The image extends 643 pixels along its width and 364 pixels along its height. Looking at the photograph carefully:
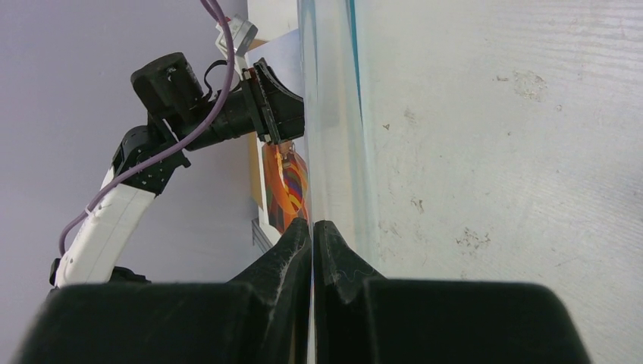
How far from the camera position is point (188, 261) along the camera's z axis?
0.89m

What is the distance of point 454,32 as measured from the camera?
0.916 feet

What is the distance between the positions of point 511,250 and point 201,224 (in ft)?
2.49

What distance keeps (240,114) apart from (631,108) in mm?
361

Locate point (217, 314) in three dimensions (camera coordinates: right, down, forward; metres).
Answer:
(-0.010, 0.013, 0.032)

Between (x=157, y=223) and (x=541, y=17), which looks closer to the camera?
(x=541, y=17)

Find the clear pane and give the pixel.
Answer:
[330, 136]

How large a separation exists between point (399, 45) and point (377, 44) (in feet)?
0.11

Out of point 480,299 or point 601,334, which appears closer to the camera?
point 480,299

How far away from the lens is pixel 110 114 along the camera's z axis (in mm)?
655

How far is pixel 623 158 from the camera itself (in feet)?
0.65

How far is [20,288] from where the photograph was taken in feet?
2.31

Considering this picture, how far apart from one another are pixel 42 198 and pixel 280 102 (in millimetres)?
584

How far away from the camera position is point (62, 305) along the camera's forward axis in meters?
0.03

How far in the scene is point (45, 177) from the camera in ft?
2.11

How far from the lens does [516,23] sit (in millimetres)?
234

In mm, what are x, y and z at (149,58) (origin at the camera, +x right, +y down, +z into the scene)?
(-338, -247, 652)

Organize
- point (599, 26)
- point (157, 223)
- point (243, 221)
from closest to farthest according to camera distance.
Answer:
point (599, 26) < point (157, 223) < point (243, 221)
